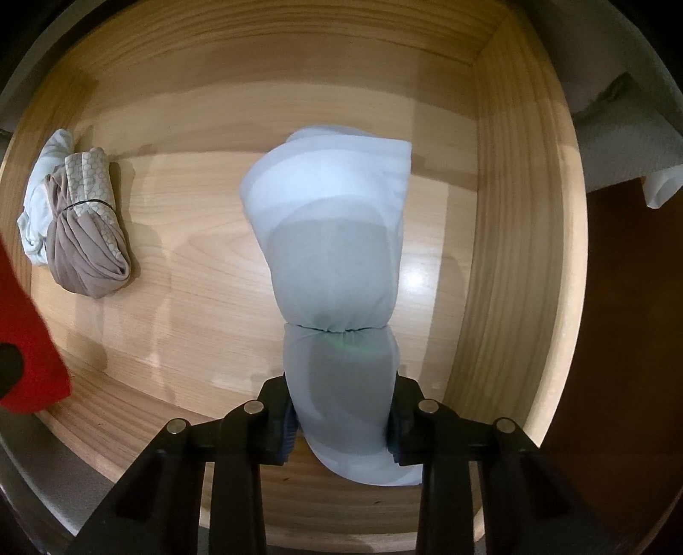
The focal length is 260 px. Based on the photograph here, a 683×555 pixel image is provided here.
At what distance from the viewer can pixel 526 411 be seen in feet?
0.243

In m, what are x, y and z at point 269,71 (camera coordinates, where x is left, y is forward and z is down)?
(0.050, 0.128, -0.145)

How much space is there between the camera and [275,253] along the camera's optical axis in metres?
0.096

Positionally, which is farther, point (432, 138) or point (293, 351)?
point (432, 138)

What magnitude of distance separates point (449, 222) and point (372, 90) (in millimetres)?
97

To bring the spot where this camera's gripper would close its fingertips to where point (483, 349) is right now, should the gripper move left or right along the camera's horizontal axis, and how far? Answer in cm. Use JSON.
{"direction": "right", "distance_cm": 6.7}

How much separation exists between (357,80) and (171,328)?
7.55 inches

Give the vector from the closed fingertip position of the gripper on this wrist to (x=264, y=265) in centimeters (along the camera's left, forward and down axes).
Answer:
(4.3, 0.5, -4.9)

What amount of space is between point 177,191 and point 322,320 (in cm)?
12.1

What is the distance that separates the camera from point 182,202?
0.130 meters

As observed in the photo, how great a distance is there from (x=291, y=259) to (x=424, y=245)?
0.076 metres

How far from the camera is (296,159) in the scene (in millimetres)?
89

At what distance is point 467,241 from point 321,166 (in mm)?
94

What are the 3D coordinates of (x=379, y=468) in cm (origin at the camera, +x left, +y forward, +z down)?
(-1.4, 8.8, 7.1)

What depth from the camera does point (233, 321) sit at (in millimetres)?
134

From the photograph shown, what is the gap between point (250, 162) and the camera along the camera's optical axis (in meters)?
0.131

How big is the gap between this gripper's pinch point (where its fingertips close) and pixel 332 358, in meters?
0.045

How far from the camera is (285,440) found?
0.074m

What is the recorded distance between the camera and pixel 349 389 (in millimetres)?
86

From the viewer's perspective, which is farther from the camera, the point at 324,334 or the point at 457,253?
the point at 457,253

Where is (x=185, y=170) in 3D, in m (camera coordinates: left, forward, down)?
(0.097, 0.129, -0.072)

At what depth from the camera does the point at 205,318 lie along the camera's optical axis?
13.3 centimetres

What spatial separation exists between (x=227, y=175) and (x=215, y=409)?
138 mm

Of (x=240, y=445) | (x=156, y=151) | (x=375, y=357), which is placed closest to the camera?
(x=240, y=445)

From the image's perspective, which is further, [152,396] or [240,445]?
[152,396]

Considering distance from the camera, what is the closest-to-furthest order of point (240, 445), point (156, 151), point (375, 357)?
point (240, 445) < point (375, 357) < point (156, 151)

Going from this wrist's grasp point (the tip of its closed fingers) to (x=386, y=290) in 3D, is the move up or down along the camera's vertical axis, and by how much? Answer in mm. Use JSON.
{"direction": "up", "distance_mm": 36}
